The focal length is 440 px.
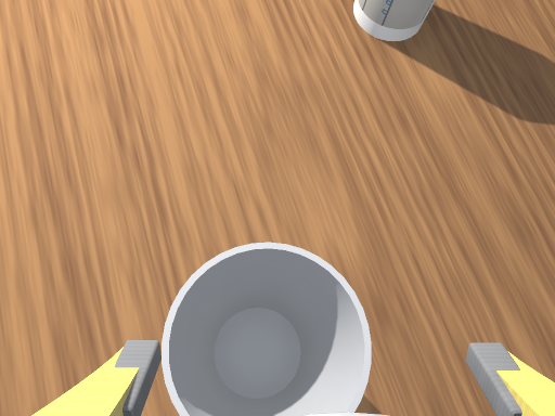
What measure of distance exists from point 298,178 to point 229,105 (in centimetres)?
8.2

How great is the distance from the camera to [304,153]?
34.3 centimetres

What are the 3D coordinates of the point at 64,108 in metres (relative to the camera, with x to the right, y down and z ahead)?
(-0.164, -0.076, 0.338)

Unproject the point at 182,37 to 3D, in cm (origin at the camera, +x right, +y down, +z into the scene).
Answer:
(-8.0, -14.4, 37.0)

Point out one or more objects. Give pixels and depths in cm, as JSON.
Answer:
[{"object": "cup", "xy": [266, 337], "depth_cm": 29.0}]

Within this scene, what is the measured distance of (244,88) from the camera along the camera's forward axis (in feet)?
1.18

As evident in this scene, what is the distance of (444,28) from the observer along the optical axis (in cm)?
39.8

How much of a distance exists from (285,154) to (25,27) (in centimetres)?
23.9

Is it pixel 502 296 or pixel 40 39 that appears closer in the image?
pixel 502 296

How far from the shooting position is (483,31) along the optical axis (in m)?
0.40

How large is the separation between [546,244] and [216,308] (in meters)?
0.26

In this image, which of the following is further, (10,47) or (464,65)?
(464,65)

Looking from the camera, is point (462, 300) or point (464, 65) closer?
point (462, 300)

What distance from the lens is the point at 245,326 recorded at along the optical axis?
29.1 cm

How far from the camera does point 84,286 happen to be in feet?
0.97

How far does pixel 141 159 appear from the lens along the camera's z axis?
0.33 m

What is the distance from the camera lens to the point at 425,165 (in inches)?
13.72

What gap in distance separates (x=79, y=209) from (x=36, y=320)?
0.08 m
